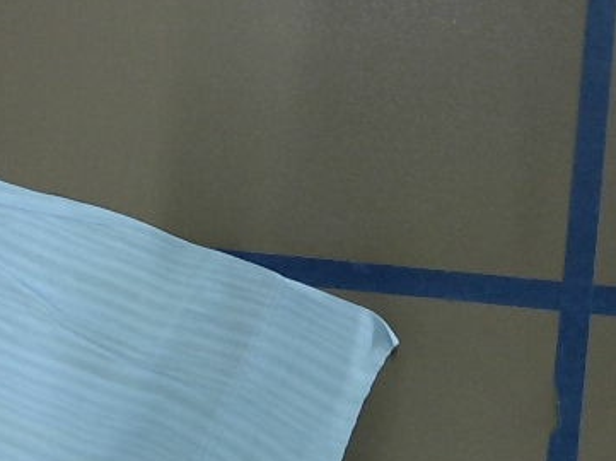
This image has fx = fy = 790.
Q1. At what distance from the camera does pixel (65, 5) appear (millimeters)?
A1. 292 millimeters

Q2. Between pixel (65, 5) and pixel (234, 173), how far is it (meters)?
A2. 0.090 meters

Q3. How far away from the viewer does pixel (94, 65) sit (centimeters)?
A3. 29.0 centimeters

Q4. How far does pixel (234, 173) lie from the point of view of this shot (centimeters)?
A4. 28.2 centimeters

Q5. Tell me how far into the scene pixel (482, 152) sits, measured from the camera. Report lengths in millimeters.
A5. 275 millimeters

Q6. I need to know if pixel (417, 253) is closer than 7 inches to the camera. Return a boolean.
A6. false

